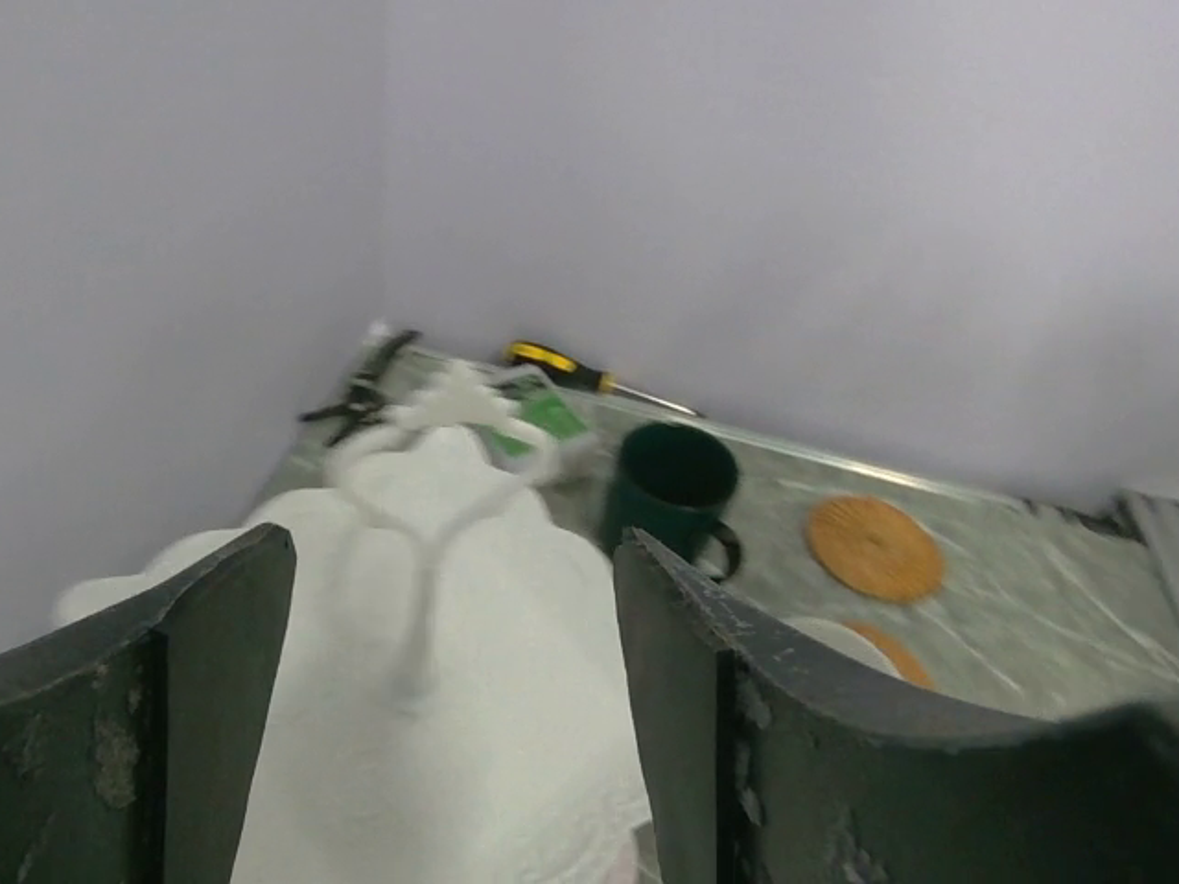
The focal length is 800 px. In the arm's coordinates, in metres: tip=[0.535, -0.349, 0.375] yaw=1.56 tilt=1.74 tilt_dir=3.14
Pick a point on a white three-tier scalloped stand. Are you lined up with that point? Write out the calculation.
White three-tier scalloped stand: at (448, 772)
Spot straight below the gripper: (438, 769)
Gap right in the image ≈ 0.002 m
Gap up in the image ≈ -0.001 m
Image right, in the arm's axes = (cos(yaw), sin(yaw)) = (cos(1.56), sin(1.56)) = (0.011, 1.000)
Image up, in the arm's axes = (-sin(yaw), cos(yaw)) = (-1.000, 0.011)
Move = gap right × image right + gap up × image up = 0.002 × (0.011, 1.000) + (-0.001) × (-1.000, 0.011) = (0.001, 0.002) m
Goal = tip + move = (0.535, -0.349) + (0.001, 0.002) = (0.536, -0.347) m
Length of the move = √(0.001² + 0.002²) = 0.002 m
Lined up (within 0.02 m)? 0.002 < 0.02, so yes
